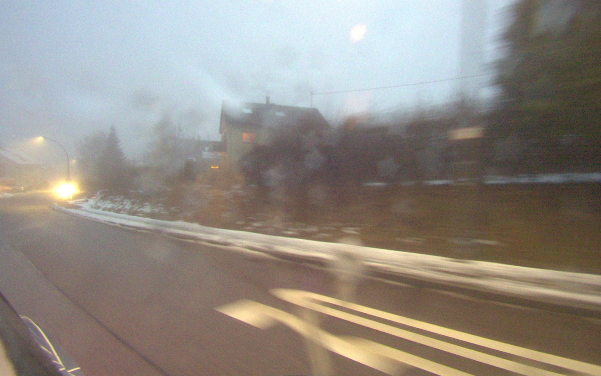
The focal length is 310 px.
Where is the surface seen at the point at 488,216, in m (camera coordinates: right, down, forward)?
(4.09, 0.61, 6.61)

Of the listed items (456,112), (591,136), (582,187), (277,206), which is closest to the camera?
(591,136)

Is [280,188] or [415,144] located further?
[280,188]

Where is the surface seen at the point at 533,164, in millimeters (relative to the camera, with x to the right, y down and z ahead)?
(5062, -460, 6657)

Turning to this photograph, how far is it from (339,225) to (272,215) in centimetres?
287

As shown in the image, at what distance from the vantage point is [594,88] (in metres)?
4.91

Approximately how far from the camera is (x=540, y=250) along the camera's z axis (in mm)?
5539

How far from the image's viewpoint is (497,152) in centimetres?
708

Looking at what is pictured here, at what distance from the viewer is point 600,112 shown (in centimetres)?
492

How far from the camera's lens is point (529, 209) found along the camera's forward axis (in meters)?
6.39

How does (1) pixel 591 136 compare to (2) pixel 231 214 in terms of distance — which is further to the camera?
(2) pixel 231 214

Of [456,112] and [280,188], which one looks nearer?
[456,112]

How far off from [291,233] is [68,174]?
4119cm

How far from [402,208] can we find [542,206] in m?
2.81

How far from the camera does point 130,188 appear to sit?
23.6 meters

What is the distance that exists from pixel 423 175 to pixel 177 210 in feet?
37.0

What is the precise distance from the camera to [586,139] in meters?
6.46

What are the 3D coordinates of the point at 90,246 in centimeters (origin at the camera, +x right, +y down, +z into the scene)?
(-585, 163, 888)

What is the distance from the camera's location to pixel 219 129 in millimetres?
42323

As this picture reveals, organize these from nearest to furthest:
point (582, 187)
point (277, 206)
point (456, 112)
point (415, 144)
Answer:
point (582, 187) < point (456, 112) < point (415, 144) < point (277, 206)

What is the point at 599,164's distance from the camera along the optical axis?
6.15 meters

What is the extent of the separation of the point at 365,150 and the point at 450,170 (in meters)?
2.38

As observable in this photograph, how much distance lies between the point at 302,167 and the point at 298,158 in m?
0.42
